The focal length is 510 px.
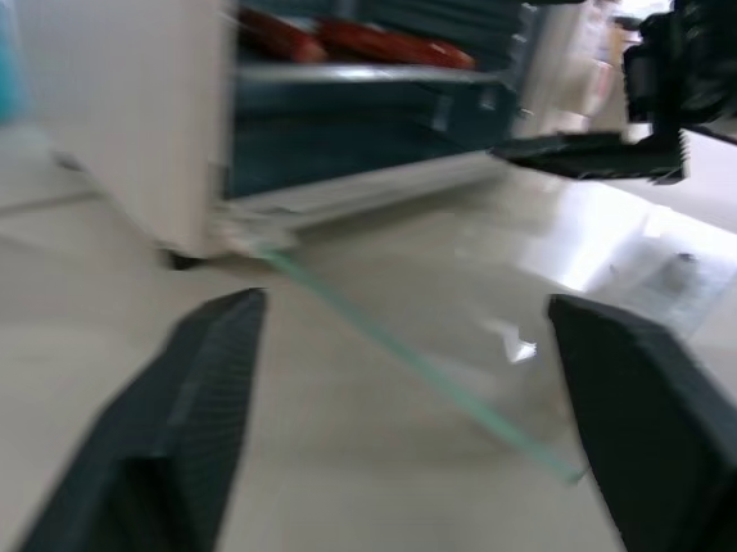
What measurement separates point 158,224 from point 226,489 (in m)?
0.172

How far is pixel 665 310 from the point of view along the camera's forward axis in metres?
0.271

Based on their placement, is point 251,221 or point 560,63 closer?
point 251,221

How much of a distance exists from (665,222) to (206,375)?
0.401 m

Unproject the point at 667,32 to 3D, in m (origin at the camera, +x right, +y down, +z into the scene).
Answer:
(0.137, -0.112, 0.228)

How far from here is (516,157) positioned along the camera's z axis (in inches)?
10.11

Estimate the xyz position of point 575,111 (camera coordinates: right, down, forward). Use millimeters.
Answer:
(153, -122, 369)

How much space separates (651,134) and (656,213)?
17.0 cm

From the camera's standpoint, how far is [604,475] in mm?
77

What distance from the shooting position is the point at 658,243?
0.346 m

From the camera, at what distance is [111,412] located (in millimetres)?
64

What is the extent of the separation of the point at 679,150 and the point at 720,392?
218 millimetres

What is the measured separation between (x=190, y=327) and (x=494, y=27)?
37.3cm

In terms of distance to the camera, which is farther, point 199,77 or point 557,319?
point 199,77

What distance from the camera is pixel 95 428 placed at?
0.206ft

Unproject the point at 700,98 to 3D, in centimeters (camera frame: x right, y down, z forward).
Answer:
(15.1, -8.1, 22.5)

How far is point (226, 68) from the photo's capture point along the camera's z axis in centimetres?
17.7

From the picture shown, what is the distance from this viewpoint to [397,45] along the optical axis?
33.4cm

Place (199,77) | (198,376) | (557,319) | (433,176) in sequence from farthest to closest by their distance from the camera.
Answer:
(433,176)
(199,77)
(557,319)
(198,376)

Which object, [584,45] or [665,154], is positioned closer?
[665,154]

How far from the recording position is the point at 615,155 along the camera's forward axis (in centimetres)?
24.4

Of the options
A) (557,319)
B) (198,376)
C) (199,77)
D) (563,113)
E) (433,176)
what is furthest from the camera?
(563,113)

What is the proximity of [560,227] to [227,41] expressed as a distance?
254 millimetres
